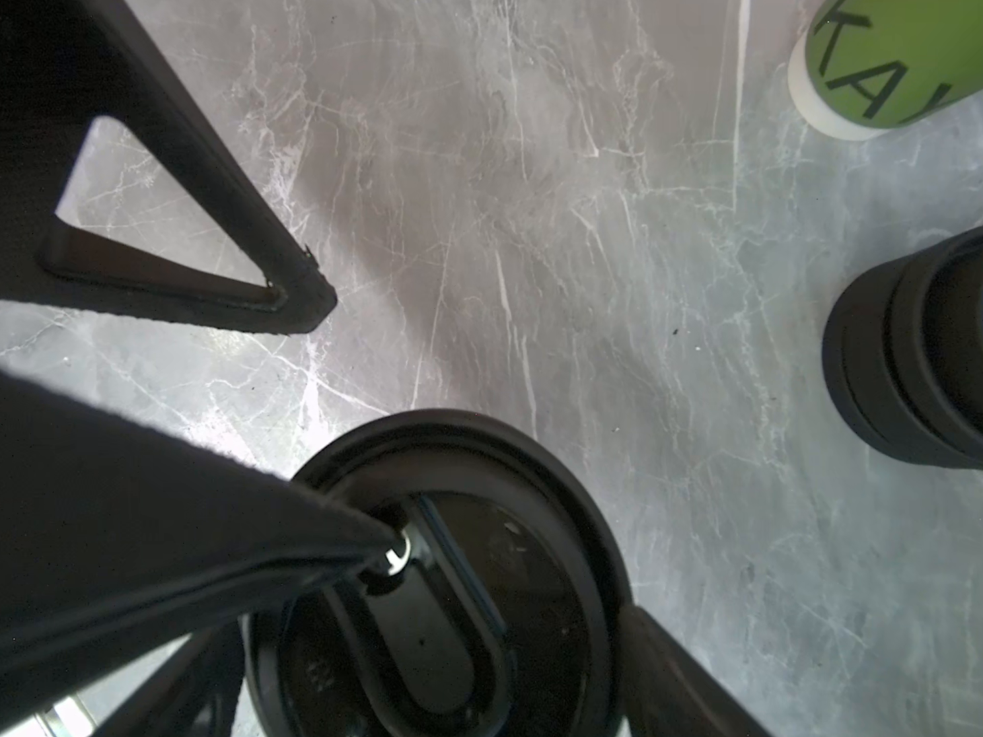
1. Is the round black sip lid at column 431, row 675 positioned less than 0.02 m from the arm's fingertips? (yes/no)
Yes.
